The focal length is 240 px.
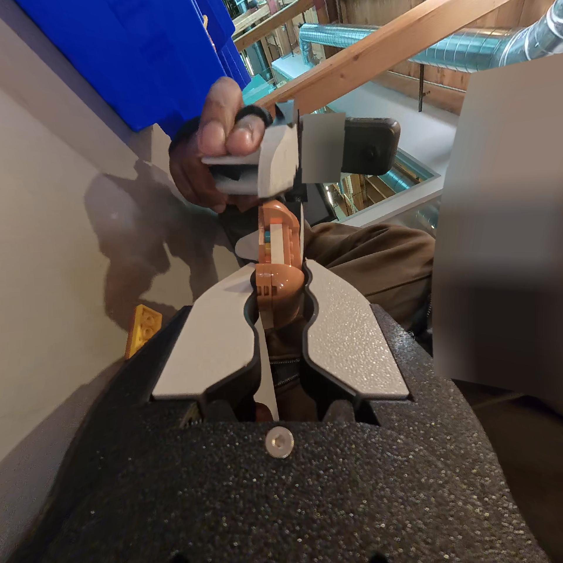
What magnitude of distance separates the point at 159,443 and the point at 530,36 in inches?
95.59

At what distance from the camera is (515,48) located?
1465 millimetres

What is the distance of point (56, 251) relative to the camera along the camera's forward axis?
111 mm

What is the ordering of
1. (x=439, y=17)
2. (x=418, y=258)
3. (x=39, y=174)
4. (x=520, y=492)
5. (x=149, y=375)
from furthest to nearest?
1. (x=439, y=17)
2. (x=418, y=258)
3. (x=520, y=492)
4. (x=39, y=174)
5. (x=149, y=375)

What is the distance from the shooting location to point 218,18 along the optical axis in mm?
563

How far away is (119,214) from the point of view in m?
0.161

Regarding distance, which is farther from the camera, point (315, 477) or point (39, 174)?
point (39, 174)

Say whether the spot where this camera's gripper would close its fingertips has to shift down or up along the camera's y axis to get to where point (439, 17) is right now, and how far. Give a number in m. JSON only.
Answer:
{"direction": "up", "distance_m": 1.481}

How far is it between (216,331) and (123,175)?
174 mm

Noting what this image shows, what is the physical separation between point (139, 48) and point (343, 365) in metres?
0.262

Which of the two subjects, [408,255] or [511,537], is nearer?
[511,537]

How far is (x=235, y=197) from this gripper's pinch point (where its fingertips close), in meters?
0.115

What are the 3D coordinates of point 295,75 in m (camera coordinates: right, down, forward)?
(0.294, -4.350, 4.980)

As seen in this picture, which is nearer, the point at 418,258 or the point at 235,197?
the point at 235,197

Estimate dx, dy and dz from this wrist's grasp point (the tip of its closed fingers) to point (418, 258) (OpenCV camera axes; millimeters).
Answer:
(190, -23, 183)

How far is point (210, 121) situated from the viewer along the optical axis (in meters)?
0.149

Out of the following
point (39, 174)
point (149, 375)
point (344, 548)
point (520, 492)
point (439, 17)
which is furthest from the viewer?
point (439, 17)

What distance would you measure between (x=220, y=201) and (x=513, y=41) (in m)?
2.435

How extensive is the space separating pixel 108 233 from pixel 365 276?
28.9cm

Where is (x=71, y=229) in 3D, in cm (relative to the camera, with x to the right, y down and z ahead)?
(-10.9, -2.7, 12.3)

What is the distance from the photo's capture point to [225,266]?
0.309 metres

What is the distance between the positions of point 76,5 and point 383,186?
4.549 metres

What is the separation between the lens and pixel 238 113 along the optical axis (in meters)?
0.166

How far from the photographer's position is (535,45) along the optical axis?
134.2cm

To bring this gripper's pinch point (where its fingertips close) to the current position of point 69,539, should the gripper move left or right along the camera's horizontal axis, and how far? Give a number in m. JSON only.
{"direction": "left", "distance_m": 0.033}

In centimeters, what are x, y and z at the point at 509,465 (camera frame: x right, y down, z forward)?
(19.0, 15.3, 19.6)

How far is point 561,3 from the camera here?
1.162 meters
